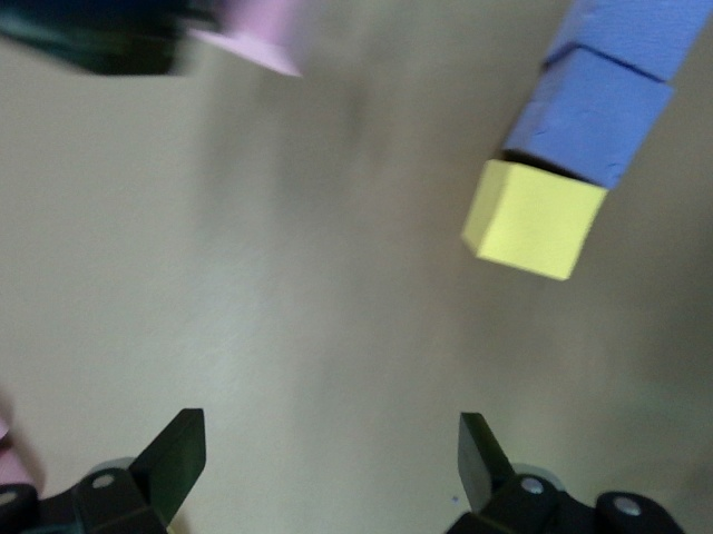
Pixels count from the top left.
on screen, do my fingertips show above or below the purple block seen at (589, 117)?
below
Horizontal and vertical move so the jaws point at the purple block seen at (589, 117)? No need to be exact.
right 15 cm, up 14 cm
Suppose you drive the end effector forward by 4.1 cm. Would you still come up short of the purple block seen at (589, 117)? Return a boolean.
true
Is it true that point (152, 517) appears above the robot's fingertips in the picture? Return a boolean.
false
